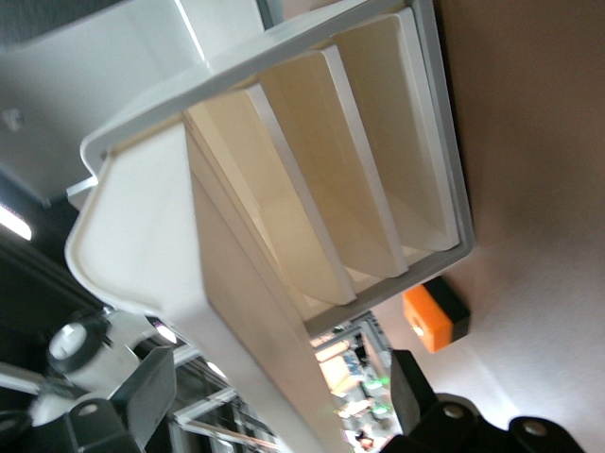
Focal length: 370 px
The estimated depth of the point at (x=259, y=121) from the camera is 30.8 cm.
The estimated depth of the point at (x=327, y=229) from the camera is 35.6 cm.
The estimated depth of the point at (x=344, y=301) from the camera is 41.5 cm.
